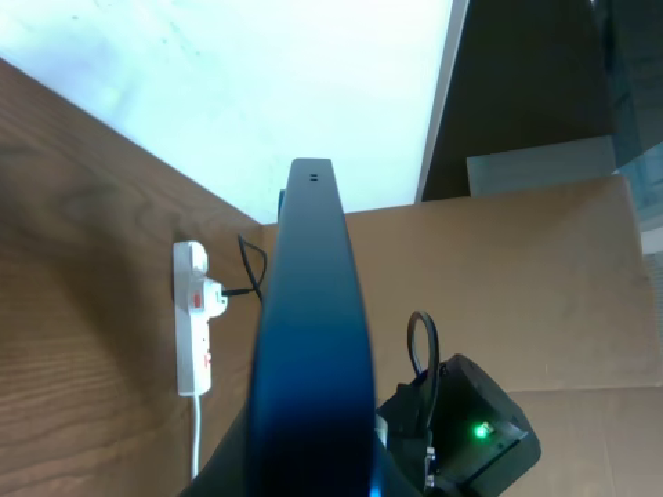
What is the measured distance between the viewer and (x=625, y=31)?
124.57 inches

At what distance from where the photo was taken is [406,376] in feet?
3.148

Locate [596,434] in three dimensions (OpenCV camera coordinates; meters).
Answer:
(0.502, 0.355, 0.895)

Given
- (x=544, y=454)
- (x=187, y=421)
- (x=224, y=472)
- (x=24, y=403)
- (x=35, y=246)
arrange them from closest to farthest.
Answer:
(x=224, y=472), (x=24, y=403), (x=35, y=246), (x=187, y=421), (x=544, y=454)

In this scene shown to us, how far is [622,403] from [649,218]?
1379 mm

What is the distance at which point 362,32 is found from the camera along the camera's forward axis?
36.9 cm

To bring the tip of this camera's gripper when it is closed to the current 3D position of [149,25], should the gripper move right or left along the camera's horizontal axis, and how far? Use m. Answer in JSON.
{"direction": "left", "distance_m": 0.128}

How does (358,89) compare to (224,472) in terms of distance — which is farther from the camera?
(358,89)

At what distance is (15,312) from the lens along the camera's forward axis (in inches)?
12.70

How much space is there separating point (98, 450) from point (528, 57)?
827 millimetres

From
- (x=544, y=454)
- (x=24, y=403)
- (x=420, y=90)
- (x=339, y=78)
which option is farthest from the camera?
(x=544, y=454)

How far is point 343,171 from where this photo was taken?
72.5 centimetres

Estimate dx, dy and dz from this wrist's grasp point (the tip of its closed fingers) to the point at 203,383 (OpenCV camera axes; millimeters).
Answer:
(-162, 146, 492)

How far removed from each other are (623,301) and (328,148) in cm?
68.4

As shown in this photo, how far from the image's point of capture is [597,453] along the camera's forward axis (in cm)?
88.9

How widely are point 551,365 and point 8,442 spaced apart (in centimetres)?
91.4

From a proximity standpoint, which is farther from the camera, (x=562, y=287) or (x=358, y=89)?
(x=562, y=287)

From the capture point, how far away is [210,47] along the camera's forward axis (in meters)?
0.363

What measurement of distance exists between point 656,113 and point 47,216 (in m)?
3.953

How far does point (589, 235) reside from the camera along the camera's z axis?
0.936 m

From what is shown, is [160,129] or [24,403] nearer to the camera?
[24,403]

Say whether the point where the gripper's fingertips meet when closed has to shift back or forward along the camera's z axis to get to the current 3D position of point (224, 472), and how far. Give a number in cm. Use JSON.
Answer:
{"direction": "back", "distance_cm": 3.5}

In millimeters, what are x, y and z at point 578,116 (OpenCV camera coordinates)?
(472, -254, 902)

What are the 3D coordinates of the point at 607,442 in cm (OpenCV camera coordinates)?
(52.0, 36.8, 89.0)

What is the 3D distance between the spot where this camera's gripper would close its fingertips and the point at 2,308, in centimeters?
31.9

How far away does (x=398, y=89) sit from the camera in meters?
0.473

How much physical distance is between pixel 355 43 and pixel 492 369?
758 mm
